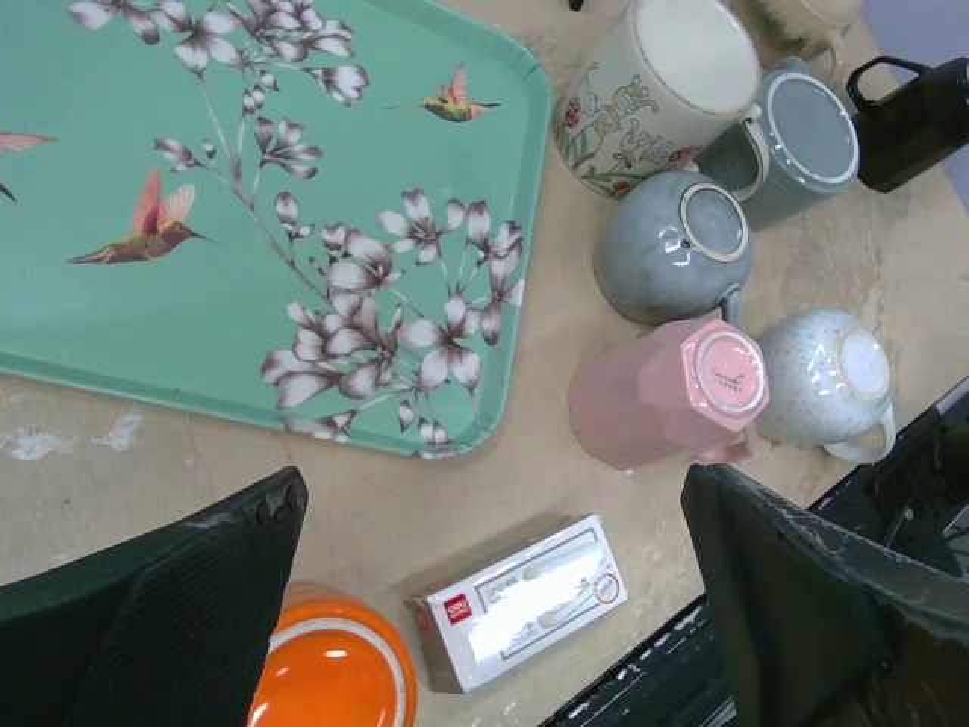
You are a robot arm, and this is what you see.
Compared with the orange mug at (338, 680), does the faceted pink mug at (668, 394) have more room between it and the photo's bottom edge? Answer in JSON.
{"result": "yes"}
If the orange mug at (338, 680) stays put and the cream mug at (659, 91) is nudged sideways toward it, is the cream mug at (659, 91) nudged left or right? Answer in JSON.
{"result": "left"}
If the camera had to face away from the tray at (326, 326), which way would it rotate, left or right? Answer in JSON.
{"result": "right"}
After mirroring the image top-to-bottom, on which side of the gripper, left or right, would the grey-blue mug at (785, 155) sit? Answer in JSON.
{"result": "right"}
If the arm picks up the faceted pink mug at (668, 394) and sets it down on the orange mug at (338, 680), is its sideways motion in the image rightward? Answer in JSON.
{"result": "no"}
